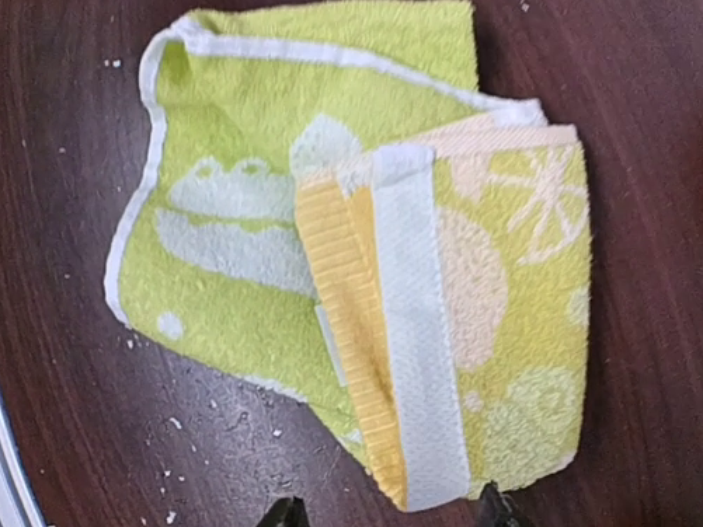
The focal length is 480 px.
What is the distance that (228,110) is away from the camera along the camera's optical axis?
16.1 cm

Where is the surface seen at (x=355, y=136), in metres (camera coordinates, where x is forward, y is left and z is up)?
(0.156, -0.001, 0.043)

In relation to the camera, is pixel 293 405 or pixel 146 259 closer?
pixel 146 259

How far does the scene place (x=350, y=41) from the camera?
0.522 ft

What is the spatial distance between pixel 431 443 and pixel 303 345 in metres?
0.052

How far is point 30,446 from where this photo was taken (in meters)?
0.200

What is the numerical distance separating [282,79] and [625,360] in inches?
6.59

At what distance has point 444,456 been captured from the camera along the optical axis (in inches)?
5.08

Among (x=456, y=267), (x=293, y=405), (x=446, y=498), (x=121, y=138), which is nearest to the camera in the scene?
(x=446, y=498)

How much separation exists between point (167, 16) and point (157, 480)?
0.222 metres

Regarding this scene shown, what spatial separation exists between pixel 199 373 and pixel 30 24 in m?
0.242

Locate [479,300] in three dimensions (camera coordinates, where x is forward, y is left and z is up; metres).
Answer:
(0.147, -0.040, -0.012)

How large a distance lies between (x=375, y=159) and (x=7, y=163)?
0.699 feet

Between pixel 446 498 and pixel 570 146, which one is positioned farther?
pixel 570 146

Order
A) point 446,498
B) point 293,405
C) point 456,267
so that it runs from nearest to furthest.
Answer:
point 446,498, point 456,267, point 293,405

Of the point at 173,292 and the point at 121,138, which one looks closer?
the point at 173,292

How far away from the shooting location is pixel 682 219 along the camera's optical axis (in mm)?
163

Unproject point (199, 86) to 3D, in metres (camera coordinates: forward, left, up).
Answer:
(0.160, 0.056, 0.065)

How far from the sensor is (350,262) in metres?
0.156

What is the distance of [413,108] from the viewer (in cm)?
15.6

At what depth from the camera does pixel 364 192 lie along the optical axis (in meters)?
0.154

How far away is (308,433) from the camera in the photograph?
0.179 m

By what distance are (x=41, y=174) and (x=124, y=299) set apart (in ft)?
0.376
